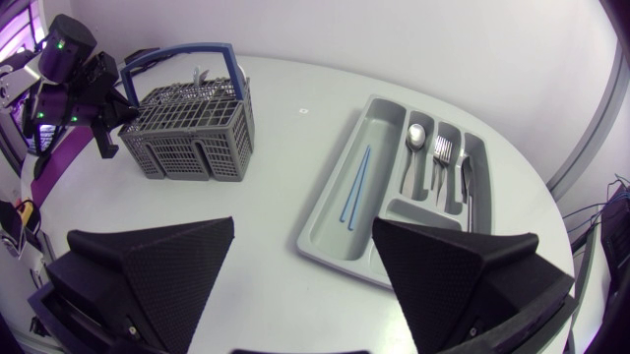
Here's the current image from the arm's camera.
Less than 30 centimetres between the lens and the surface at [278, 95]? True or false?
False

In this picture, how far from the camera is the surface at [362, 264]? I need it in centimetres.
24.3 centimetres

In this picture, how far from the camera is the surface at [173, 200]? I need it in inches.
13.2 inches

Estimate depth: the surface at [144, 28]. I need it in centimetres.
78.5 centimetres

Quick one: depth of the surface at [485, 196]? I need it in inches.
11.8 inches

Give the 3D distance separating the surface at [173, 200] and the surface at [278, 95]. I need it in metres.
0.353 metres

